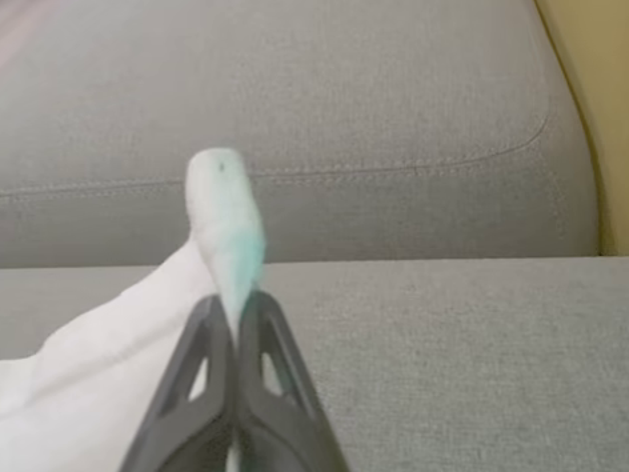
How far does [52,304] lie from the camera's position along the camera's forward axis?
1.024ft

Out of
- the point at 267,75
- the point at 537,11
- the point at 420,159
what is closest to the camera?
the point at 420,159

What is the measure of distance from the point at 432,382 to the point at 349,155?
0.772ft

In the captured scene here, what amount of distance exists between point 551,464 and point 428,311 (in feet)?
0.279

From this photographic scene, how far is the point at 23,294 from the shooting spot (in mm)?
325

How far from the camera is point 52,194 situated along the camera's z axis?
48.7 centimetres

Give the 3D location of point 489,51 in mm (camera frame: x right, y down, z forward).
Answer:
(132, -141, 529)

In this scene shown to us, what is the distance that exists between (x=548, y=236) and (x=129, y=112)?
321 mm

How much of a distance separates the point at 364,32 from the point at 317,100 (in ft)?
0.335

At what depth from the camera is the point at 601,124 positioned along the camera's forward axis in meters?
0.479

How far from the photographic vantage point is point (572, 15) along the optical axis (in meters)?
0.541

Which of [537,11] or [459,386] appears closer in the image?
[459,386]

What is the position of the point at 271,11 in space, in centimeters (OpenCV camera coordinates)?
(-4.1, -20.4, 60.5)

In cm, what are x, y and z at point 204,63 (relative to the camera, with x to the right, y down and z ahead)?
(-9.1, -14.3, 54.1)

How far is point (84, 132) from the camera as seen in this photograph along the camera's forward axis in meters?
0.506

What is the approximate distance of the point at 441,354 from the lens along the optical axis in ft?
0.851

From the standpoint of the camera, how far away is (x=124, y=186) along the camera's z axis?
1.566ft

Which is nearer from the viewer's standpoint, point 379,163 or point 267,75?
point 379,163

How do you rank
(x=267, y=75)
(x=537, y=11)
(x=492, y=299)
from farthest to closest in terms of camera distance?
(x=537, y=11), (x=267, y=75), (x=492, y=299)

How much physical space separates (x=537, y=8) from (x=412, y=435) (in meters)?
0.542

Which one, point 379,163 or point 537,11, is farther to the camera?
point 537,11

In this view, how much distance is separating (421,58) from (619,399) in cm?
34.1

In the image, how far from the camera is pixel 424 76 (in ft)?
1.622
